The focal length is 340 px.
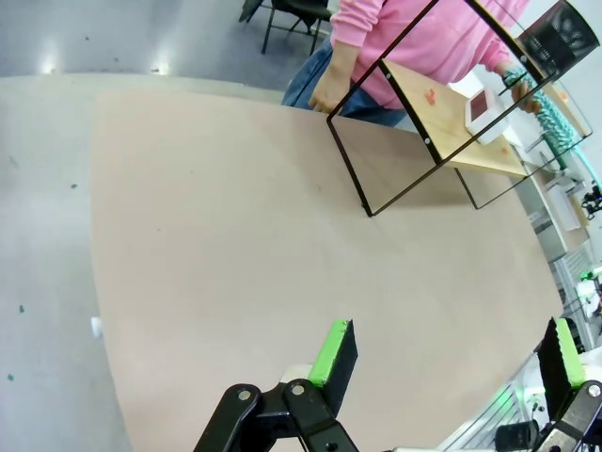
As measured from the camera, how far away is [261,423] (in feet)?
0.291
